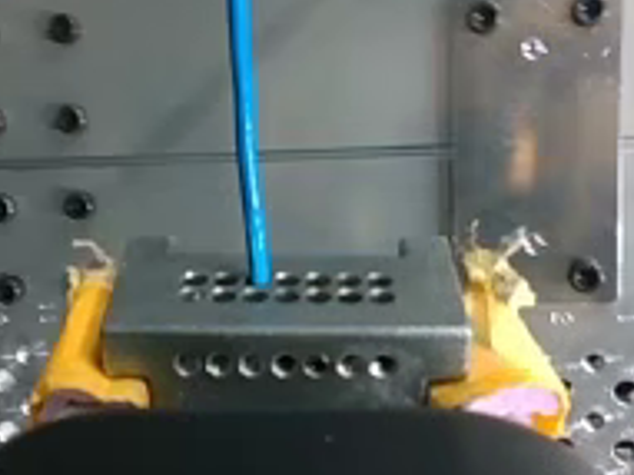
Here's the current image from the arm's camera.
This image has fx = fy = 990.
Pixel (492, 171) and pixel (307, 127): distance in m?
Roughly 0.062 meters
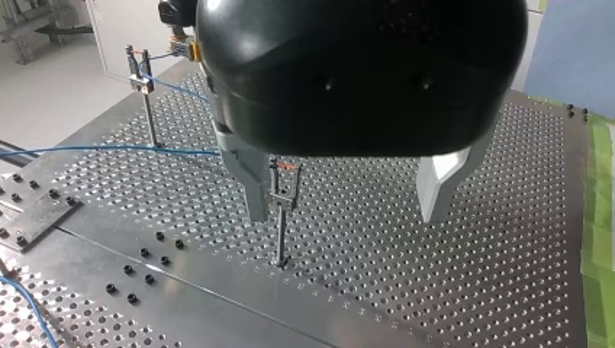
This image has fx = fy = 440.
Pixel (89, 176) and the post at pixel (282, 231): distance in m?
Roughly 0.326 meters
